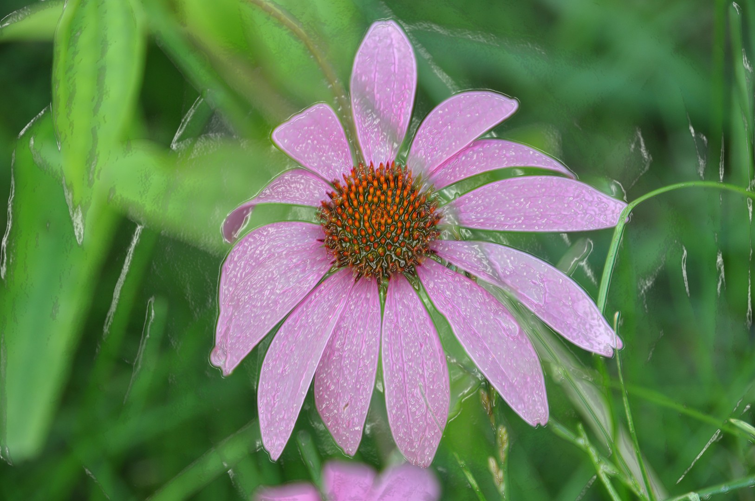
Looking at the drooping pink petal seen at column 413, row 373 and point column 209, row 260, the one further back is point column 209, row 260.
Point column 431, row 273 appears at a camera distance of 17.4 cm.
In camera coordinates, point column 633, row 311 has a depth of 19.8 cm.
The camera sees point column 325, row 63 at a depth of 18.8 cm.
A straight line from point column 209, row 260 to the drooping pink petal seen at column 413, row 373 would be 6.6 cm long.
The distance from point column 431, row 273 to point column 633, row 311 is 6.2 cm.
